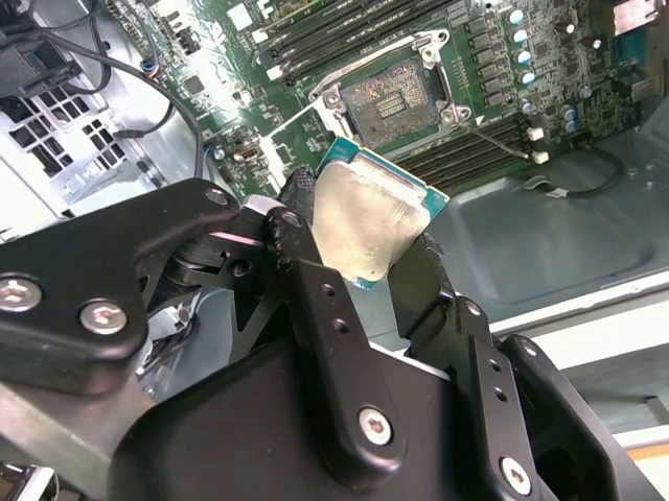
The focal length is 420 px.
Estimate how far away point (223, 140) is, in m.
0.317
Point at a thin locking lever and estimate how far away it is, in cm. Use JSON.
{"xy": [509, 149], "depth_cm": 31.0}
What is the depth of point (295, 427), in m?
0.063
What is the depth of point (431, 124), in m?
0.303
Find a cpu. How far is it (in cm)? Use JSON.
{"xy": [372, 224], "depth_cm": 14.4}
